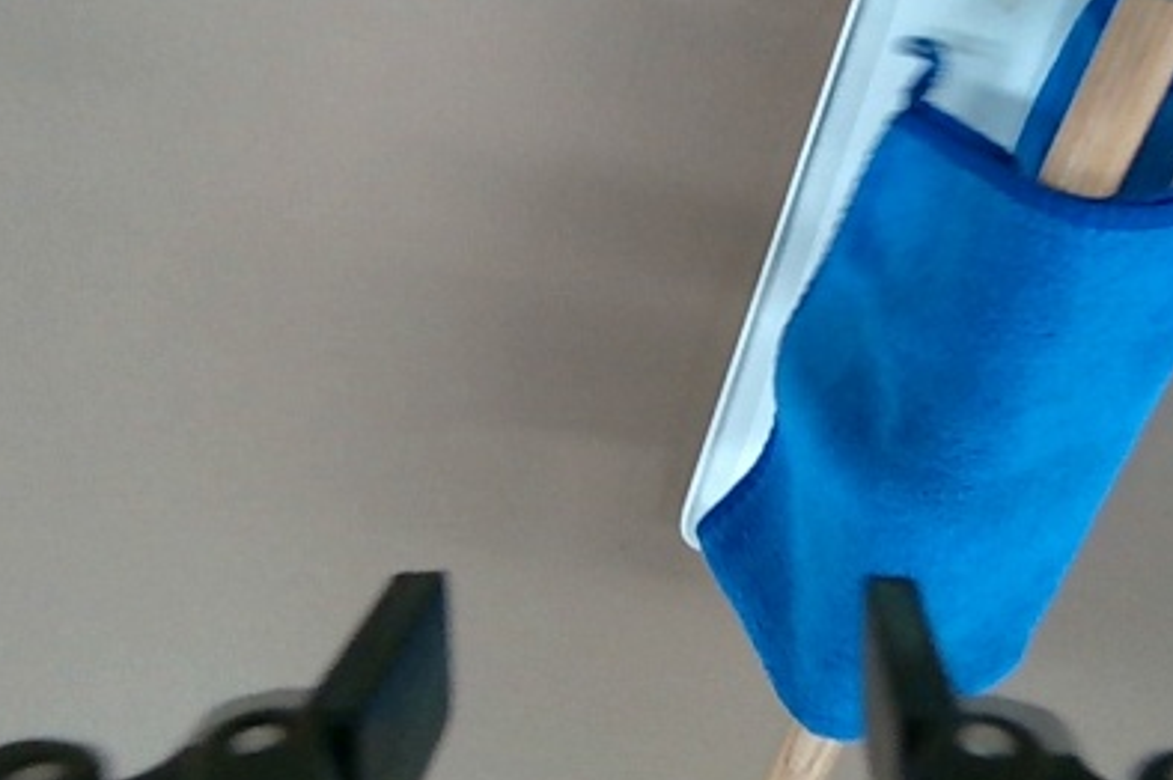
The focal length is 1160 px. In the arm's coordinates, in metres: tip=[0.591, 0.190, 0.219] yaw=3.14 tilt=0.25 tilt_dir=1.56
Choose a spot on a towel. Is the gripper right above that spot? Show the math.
Towel: at (989, 334)
Spot straight below the gripper: (691, 201)
Offset right in the image ≈ 0.069 m
Offset up in the image ≈ 0.009 m, ignoring height (the point only appears below the landing spot because of the viewpoint)
Image right, in the arm's axes = (cos(yaw), sin(yaw)) = (cos(3.14), sin(3.14)) = (-1.000, 0.002)
Image up, in the arm's axes = (-sin(yaw), cos(yaw)) = (-0.002, -1.000)
Move = offset right × image right + offset up × image up = 0.069 × (-1.000, 0.002) + 0.009 × (-0.002, -1.000) = (-0.069, -0.009) m
New position = tip + move = (0.591, 0.190) + (-0.069, -0.009) = (0.522, 0.181) m
Length of the move = √((-0.069)² + (-0.009)²) = 0.070 m
Lined up (within 0.02 m)? 0.070 ≥ 0.02, so no
